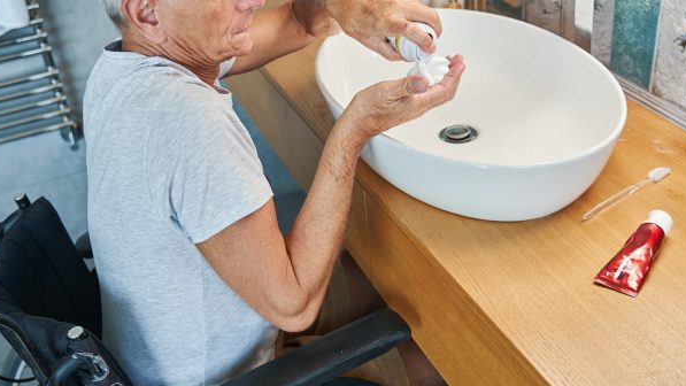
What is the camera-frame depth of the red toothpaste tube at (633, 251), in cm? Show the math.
Opposite edges: (672, 217), (610, 289)
True size across the view ≈ 12.9 cm
Size in the image = √((672 - 610)² + (289 - 217)²) = 95 px
Focal length ≈ 790 px
Distance = focal length · true size / size in the image = 790 · 12.9 / 95 = 107.3 cm
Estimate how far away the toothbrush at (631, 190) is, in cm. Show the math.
Opposite edges: (582, 216), (670, 168)
True size across the view ≈ 15.7 cm
Size in the image = √((670 - 582)² + (216 - 168)²) = 100 px
Distance = focal length · true size / size in the image = 790 · 15.7 / 100 = 124.0 cm
